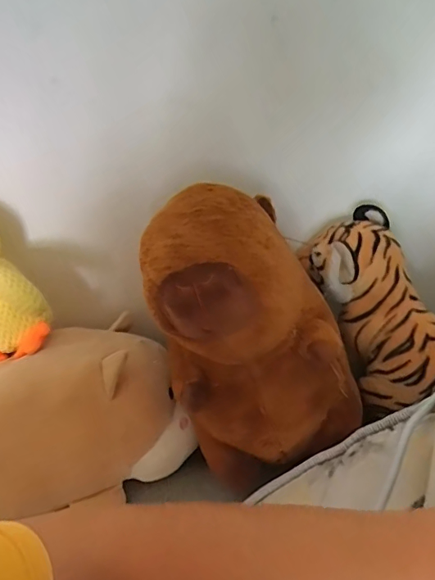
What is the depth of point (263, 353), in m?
0.40
